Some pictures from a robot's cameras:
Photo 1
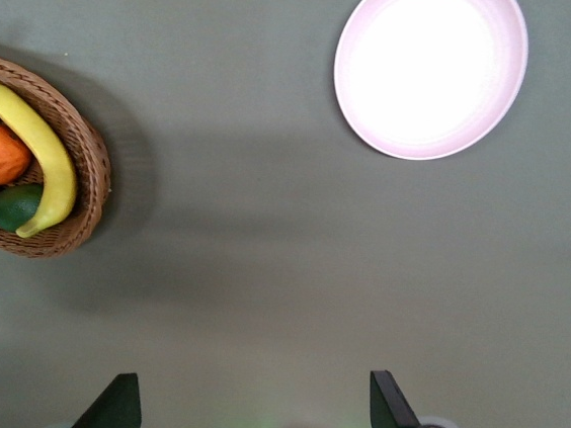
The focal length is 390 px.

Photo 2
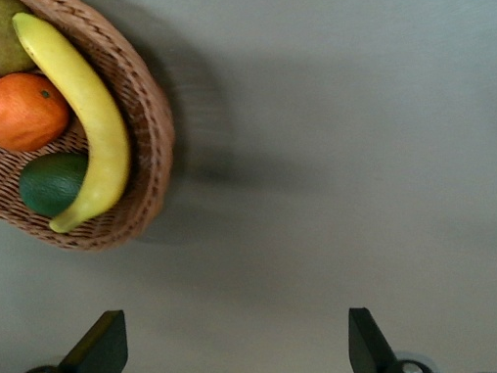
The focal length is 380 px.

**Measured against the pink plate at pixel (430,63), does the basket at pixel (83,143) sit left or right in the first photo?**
left

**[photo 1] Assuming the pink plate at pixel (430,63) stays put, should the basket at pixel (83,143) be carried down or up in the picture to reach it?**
up

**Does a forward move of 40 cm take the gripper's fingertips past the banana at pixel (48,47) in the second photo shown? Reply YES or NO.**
YES

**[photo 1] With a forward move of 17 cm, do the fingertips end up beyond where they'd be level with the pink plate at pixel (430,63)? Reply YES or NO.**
NO

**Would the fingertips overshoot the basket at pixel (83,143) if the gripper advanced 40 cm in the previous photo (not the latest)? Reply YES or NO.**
YES

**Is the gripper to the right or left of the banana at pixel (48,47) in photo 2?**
right

